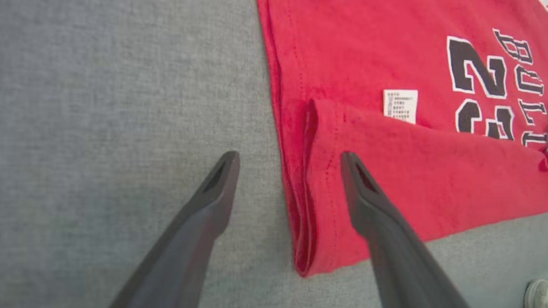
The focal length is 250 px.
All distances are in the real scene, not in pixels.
distance point 391,141 to point 490,135	4.7 in
point 391,141 z distance from camera	6.1 in
camera-to-point 129,22 distance	4.4 in
point 139,128 vs point 280,112 nearer	point 139,128
distance from camera to point 110,30	4.2 in
depth reading for point 490,135	8.0 in
depth of point 179,115	4.6 in
